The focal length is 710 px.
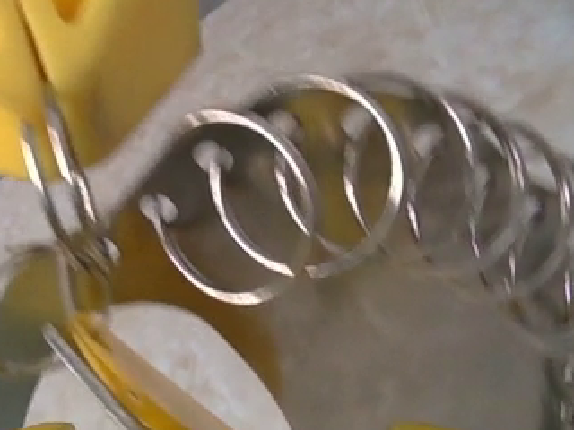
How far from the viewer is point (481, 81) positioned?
50.8 centimetres

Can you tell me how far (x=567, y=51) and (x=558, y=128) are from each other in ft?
0.235

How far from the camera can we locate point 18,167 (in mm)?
86

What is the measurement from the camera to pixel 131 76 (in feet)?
0.286

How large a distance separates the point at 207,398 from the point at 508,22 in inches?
13.74

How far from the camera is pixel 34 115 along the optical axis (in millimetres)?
76

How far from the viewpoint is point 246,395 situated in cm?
42.8

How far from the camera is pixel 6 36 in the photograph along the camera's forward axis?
7.7 cm

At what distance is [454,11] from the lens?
1.871 ft

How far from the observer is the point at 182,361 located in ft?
1.527

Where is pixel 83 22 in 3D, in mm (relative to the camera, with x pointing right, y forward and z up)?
(-23, 79, 22)

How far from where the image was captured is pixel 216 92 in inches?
25.49

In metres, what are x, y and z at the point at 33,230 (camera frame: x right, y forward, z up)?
(-0.235, 0.637, -0.014)

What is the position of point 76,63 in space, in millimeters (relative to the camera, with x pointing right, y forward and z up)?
(-24, 77, 17)
